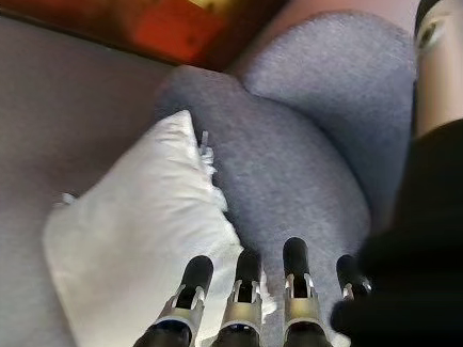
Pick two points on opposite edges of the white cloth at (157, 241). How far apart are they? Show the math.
Real span: about 35.2 cm
Edge pixels: (55, 285), (223, 214)
Apparent span = sqrt((223 - 55)^2 + (285 - 214)^2) = 182 px
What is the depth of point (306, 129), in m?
0.982
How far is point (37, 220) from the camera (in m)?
0.717
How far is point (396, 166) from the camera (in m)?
1.032
